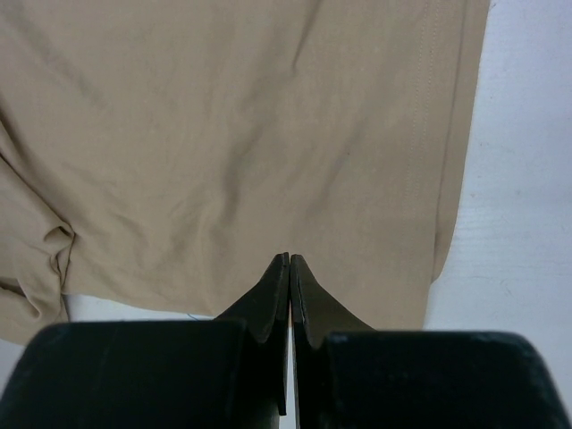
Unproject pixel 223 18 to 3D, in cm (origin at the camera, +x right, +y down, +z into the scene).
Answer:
(-4.4, -12.7, 21.9)

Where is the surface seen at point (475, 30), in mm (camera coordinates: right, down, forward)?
(106, -110, 202)

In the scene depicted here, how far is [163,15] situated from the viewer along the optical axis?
224 mm

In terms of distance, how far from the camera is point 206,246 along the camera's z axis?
0.265 meters

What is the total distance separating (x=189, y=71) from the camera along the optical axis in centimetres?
23.2

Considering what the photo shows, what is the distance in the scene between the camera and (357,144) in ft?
0.751

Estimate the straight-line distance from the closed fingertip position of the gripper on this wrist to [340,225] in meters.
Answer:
0.103

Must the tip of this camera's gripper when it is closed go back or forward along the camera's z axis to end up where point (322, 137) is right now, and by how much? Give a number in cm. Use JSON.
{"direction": "forward", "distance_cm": 8.1}

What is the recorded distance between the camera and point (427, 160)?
0.225m

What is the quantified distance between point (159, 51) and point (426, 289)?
245 millimetres

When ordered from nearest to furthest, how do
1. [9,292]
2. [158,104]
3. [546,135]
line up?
[546,135] → [158,104] → [9,292]

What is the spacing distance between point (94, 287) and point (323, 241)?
19.5 cm

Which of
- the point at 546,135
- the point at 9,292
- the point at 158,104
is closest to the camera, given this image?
the point at 546,135

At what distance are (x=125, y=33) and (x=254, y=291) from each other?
0.218 meters

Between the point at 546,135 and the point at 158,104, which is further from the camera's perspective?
the point at 158,104

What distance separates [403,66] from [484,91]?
2.01 inches

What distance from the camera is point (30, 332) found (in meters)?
0.314

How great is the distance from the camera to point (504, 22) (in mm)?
199

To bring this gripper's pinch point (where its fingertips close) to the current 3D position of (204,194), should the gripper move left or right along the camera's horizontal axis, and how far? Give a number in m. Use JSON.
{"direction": "left", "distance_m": 0.063}

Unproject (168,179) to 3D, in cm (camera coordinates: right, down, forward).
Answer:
(-9.1, -3.0, 25.5)

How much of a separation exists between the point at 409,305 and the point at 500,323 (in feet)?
0.215

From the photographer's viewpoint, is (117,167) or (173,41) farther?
(117,167)

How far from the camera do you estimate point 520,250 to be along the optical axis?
0.764 feet

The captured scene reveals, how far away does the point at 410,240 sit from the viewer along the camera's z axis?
24.1 cm

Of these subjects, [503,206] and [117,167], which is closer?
[503,206]

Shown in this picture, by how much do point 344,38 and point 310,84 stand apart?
0.033m

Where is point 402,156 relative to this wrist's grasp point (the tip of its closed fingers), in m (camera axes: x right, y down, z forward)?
(0.072, -0.059, 0.077)
